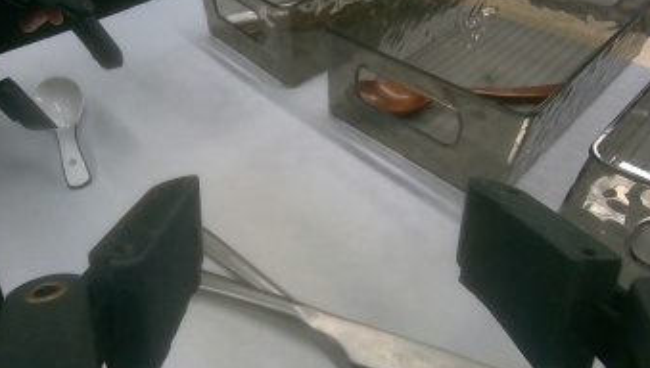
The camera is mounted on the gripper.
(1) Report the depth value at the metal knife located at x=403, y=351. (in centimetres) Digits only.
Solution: 20.1
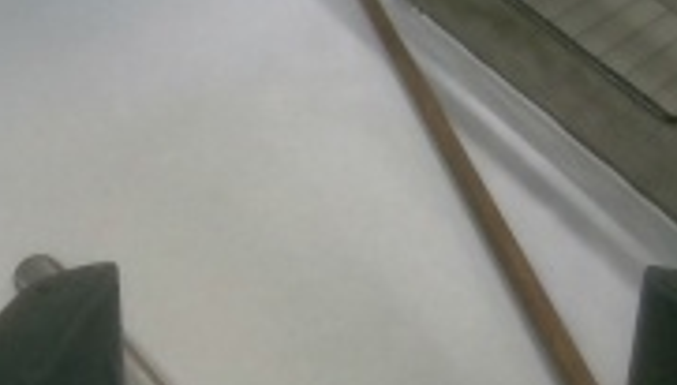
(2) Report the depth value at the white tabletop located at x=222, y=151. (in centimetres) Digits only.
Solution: 24.5
